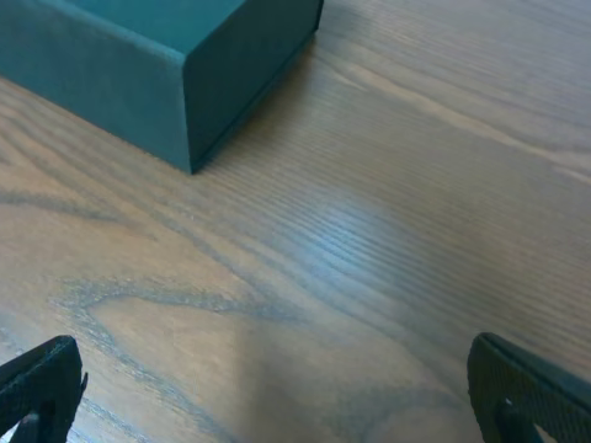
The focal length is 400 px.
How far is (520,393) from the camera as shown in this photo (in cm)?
8.0

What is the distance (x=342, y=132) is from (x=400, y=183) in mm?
53

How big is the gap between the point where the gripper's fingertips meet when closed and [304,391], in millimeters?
97

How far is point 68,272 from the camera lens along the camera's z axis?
0.192 meters

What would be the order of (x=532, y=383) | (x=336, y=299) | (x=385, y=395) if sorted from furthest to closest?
(x=336, y=299), (x=385, y=395), (x=532, y=383)

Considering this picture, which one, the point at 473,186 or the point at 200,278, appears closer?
the point at 200,278

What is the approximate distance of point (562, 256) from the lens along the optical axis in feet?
0.799

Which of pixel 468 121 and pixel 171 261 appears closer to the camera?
pixel 171 261

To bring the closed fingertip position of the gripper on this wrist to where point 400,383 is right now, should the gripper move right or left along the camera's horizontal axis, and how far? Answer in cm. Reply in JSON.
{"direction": "right", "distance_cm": 5.6}

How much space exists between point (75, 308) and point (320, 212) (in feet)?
0.453

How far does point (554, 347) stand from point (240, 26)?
22.9cm

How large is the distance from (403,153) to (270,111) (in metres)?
0.093

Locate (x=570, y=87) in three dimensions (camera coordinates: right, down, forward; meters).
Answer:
(0.222, -0.108, 0.335)

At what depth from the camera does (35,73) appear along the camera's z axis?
0.228 m

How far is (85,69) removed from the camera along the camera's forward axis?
203 millimetres

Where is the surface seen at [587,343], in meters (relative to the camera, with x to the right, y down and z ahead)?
(0.151, 0.064, 0.216)

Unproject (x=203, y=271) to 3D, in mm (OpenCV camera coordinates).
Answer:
(-48, 26, 204)

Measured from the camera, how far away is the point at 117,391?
16.8cm

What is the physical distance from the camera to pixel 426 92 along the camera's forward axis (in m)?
0.307

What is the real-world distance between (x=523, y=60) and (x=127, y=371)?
0.377m

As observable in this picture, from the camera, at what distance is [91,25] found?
176mm

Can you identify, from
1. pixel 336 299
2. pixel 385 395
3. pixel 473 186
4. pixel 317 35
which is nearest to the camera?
pixel 385 395

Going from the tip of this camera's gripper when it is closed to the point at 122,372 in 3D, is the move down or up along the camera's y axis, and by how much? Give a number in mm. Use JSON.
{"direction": "down", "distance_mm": 33}

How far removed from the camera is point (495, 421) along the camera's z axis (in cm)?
8.8

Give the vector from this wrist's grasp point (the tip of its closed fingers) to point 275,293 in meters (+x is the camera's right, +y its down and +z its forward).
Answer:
(-0.004, 0.002, 0.109)

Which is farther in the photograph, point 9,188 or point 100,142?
point 100,142

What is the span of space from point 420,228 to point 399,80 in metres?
0.132
